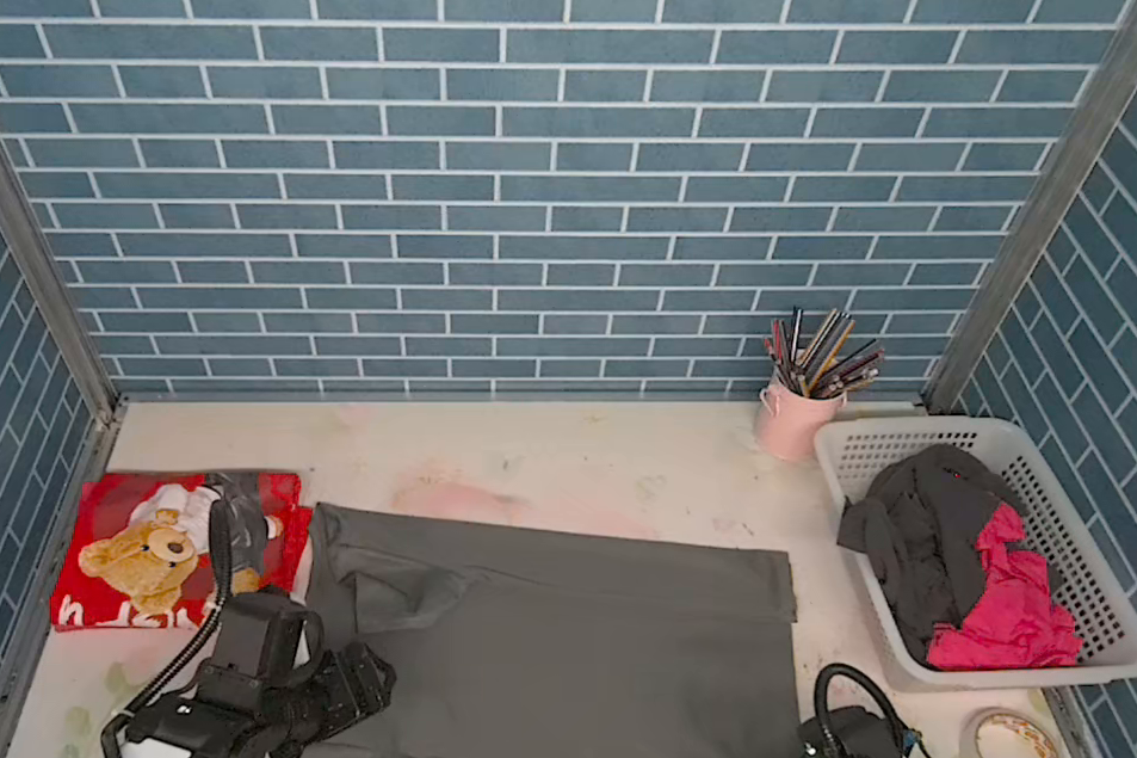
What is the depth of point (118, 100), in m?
0.94
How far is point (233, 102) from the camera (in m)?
0.94
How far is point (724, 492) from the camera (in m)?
1.15
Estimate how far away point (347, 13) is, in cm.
87.2
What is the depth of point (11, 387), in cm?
105.0
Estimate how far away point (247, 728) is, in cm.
62.4
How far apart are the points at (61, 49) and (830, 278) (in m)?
0.92
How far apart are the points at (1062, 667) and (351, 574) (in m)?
0.76
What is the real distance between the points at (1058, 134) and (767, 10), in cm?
37.9
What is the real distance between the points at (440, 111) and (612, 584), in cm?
56.4
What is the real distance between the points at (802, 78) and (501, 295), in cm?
42.4
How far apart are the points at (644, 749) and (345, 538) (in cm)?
41.7
